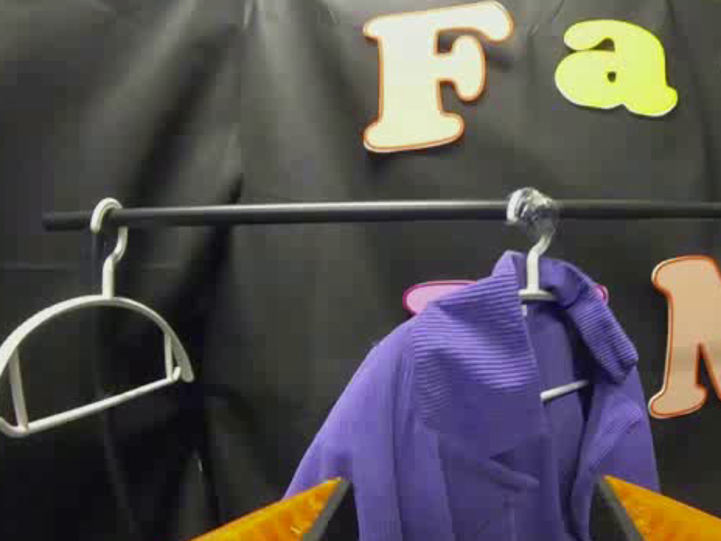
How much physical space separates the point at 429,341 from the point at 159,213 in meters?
0.254

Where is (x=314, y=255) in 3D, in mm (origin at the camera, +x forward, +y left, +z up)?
(746, 70, 25)

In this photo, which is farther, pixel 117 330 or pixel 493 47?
pixel 493 47

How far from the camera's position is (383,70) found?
77.4 centimetres

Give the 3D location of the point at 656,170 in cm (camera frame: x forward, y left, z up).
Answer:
(66.7, -46.0, 18.2)

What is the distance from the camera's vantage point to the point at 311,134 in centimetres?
78.7

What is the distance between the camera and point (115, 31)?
1.742 feet

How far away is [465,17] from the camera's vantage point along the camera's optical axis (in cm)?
74.1

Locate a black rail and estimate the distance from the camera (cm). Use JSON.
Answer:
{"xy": [353, 213], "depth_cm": 37.4}

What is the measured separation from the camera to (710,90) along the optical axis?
0.655m

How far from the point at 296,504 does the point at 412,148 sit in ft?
2.270

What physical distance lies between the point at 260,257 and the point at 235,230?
0.062 meters

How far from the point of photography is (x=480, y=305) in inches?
10.64

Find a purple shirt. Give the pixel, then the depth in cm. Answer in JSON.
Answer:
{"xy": [477, 498], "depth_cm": 27.8}

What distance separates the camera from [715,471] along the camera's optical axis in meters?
0.589

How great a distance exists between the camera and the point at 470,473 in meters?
0.268

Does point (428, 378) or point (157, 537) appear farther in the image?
point (157, 537)

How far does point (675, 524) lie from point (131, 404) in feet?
2.064

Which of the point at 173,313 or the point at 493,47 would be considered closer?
the point at 173,313

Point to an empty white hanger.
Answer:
[66, 372]
